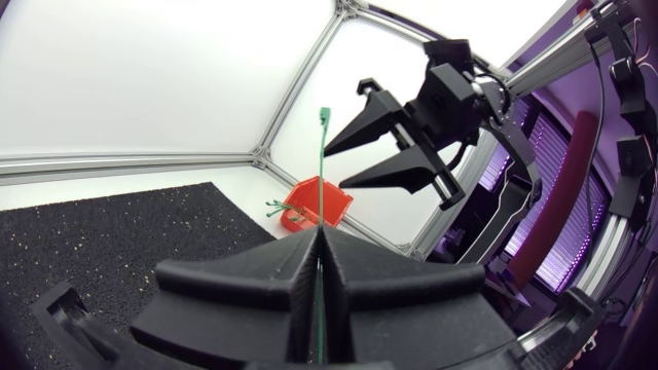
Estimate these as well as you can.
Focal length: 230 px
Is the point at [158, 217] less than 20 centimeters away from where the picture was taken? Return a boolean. false
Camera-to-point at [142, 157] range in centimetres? around 43.2 centimeters
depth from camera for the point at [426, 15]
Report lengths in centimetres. around 61.5 centimeters
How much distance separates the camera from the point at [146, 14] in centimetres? around 27.7 centimeters
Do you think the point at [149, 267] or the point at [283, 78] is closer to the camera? the point at [149, 267]
